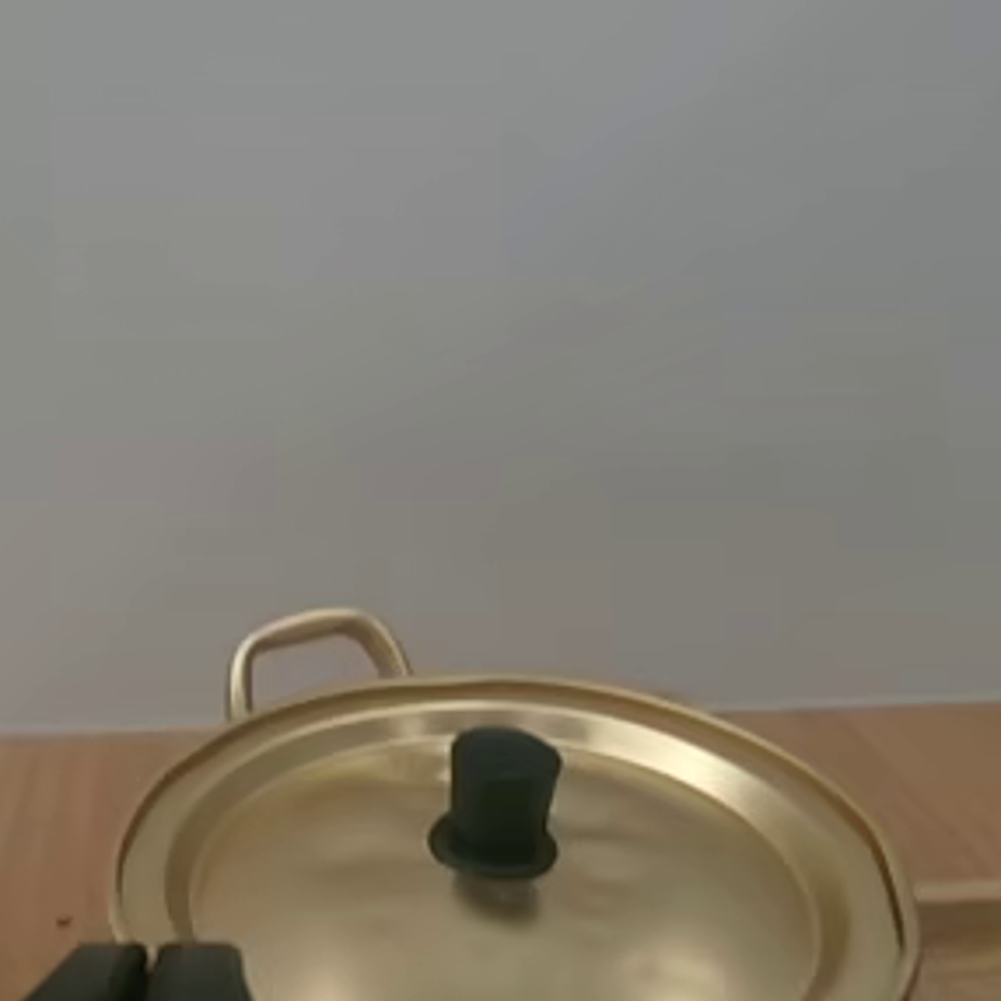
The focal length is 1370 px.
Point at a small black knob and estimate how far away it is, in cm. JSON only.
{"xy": [491, 834], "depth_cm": 28.5}
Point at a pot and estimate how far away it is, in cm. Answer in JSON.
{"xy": [582, 950], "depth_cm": 26.7}
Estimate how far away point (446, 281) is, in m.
0.44
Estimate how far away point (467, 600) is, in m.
0.49
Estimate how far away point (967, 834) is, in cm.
44.0
